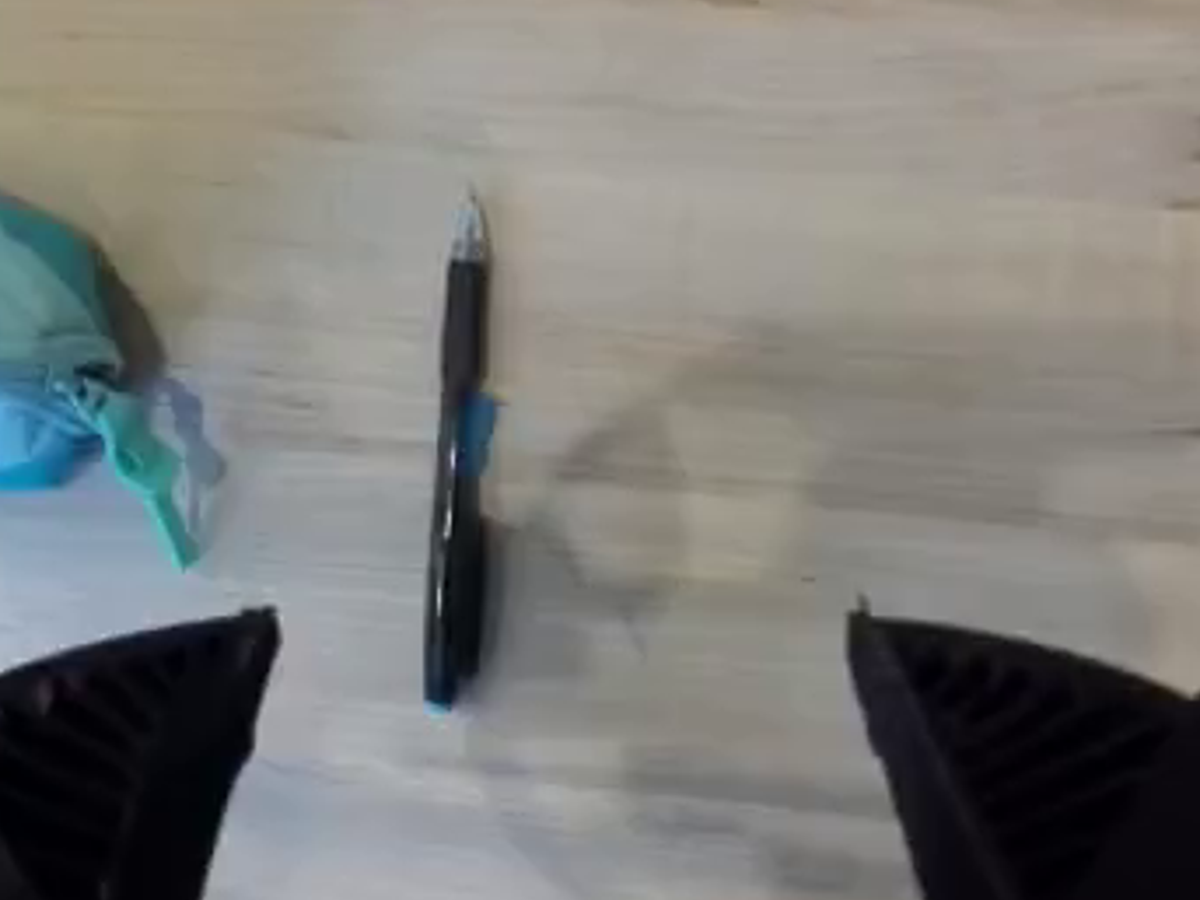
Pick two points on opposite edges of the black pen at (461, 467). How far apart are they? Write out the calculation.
Actual size ≈ 14.7 cm
Endpoints: (452, 706), (472, 195)
Apparent size = √((472 - 452)² + (706 - 195)²) = 511 px
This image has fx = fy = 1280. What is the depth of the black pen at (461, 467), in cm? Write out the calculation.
Depth = focal length × actual size / apparent size = 1280 × 14.7 / 511 = 36.8 cm
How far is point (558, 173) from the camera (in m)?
0.37
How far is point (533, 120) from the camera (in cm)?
36.6
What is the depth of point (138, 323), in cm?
38.0
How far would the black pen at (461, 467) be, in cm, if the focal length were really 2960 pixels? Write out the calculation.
Depth = focal length × actual size / apparent size = 2960 × 14.7 / 511 = 85.2 cm
